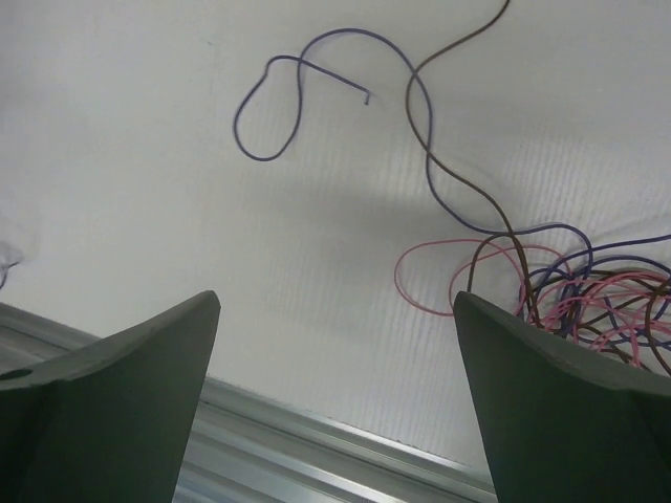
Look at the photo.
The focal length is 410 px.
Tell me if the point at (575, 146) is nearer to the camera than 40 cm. yes
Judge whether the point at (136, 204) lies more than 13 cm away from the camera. yes
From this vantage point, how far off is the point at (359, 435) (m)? 0.275 m
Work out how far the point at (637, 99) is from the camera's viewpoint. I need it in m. 0.196 m
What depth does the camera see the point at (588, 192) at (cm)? 20.8 cm
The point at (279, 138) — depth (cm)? 25.3 cm
